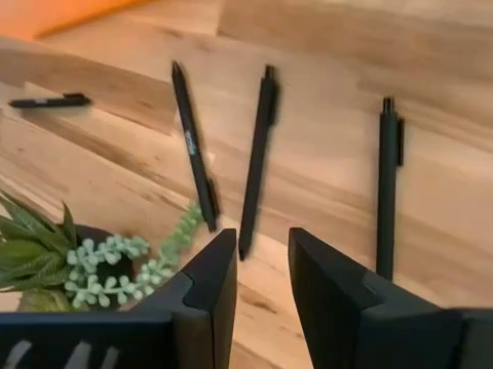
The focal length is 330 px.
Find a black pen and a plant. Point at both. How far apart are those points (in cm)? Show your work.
Black pen: pixel (209, 203), depth ≈ 26.4 cm
Plant: pixel (21, 254), depth ≈ 24.1 cm
Difference across the image ≈ 14.1 cm
Depth difference = 26.4 - 24.1 = 2.3 cm
Straight-line distance = sqrt(difference across the image^2 + depth difference^2) = sqrt(14.1^2 + 2.3^2) = 14.3 cm
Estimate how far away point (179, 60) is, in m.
0.28
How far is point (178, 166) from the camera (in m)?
0.28
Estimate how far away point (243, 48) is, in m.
0.25
